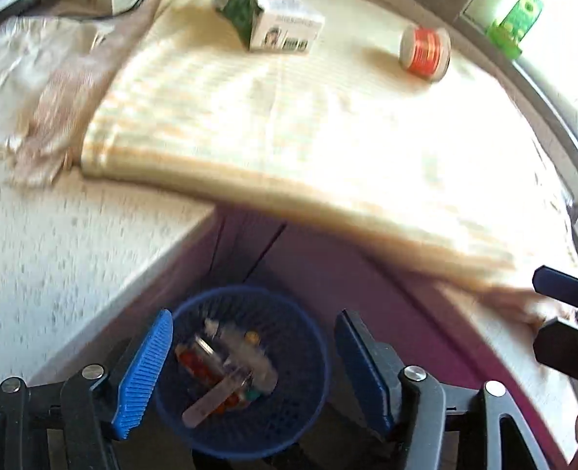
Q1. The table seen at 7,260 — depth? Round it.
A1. Around 0.13 metres

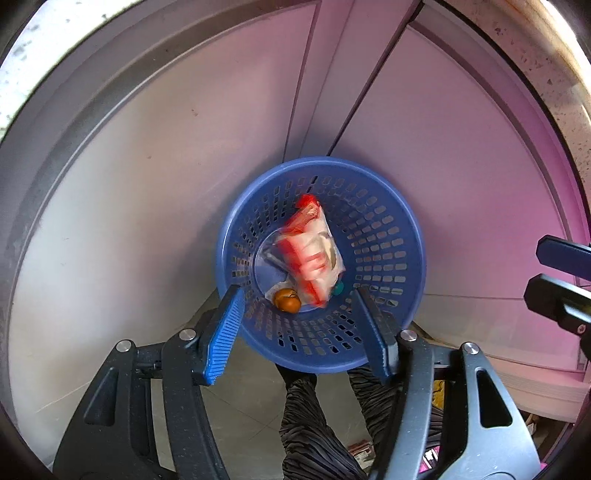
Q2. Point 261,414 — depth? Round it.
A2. Around 0.77 metres

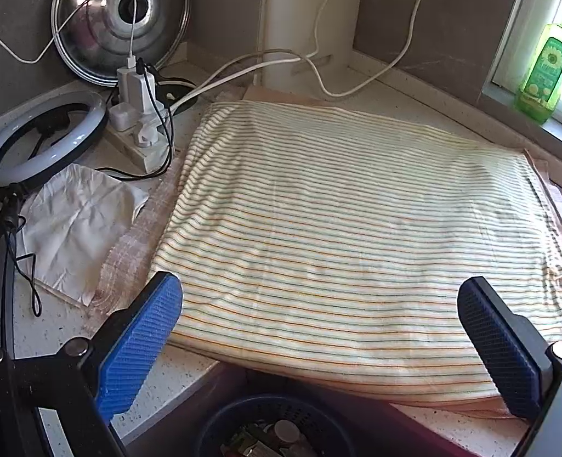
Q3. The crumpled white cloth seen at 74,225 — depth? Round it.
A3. Around 0.40 metres

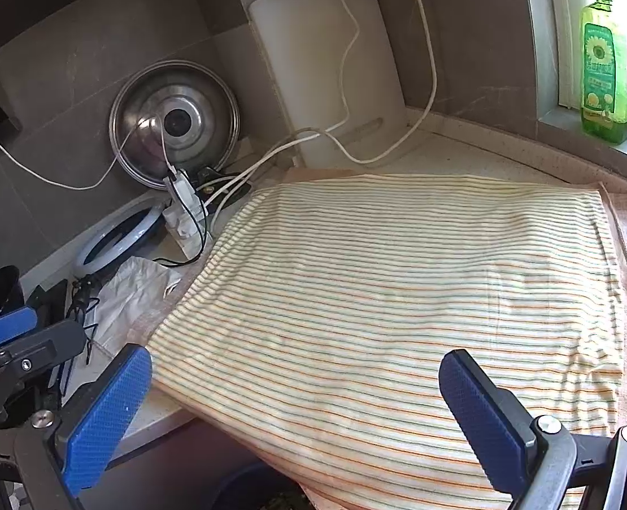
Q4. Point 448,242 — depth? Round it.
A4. Around 0.44 metres

